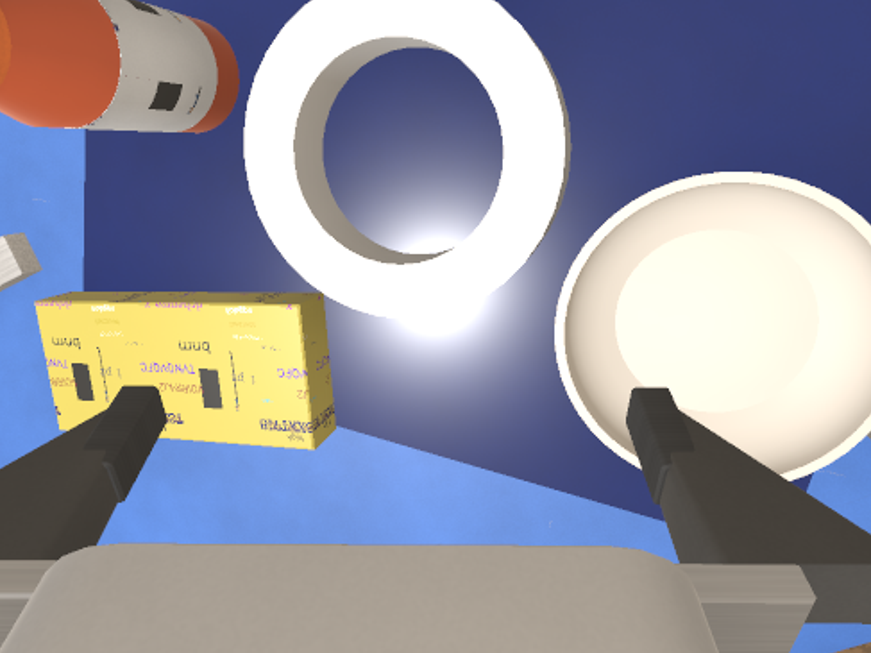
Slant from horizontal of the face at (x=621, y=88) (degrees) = 0
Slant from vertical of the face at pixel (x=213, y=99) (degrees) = 1
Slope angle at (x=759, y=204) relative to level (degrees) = 42
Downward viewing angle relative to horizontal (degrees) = 68
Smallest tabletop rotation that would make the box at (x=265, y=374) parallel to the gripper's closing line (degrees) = 3
